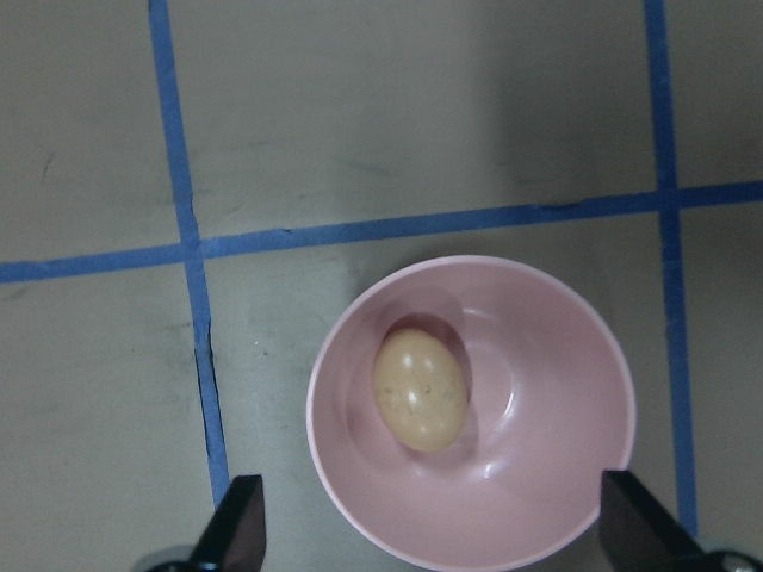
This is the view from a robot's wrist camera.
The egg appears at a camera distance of 24cm.
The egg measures 4cm across.
